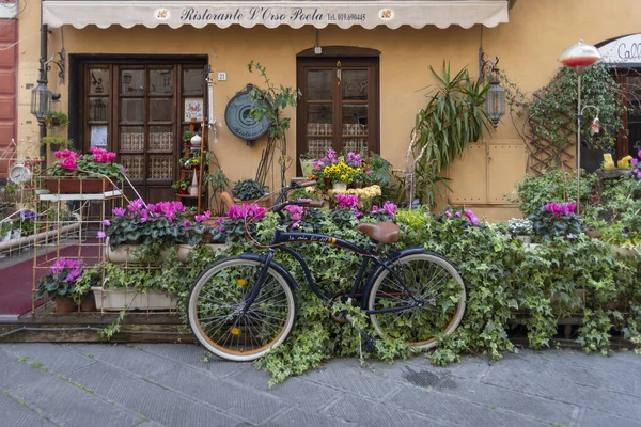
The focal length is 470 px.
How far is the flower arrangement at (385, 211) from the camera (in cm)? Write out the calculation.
Edge pixels: (370, 212), (397, 212)
True size: about 22.6 cm
Size in the image = 397 - 370 = 27 px
Distance from the camera = focal length * true size / size in the image = 470 * 22.6 / 27 = 393.4 cm
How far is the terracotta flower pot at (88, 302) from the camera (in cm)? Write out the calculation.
Edge pixels: (90, 291), (90, 311)
True size: about 16.9 cm
Size in the image = 311 - 291 = 20 px
Distance from the camera = focal length * true size / size in the image = 470 * 16.9 / 20 = 397.1 cm
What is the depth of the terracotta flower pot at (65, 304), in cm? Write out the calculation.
Edge pixels: (54, 305), (76, 305)
True size: about 17.4 cm
Size in the image = 76 - 54 = 22 px
Distance from the camera = focal length * true size / size in the image = 470 * 17.4 / 22 = 371.7 cm
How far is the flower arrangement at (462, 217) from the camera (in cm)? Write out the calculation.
Edge pixels: (445, 216), (478, 218)
True size: about 26.6 cm
Size in the image = sqrt((478 - 445)^2 + (218 - 216)^2) = 33 px
Distance from the camera = focal length * true size / size in the image = 470 * 26.6 / 33 = 378.8 cm
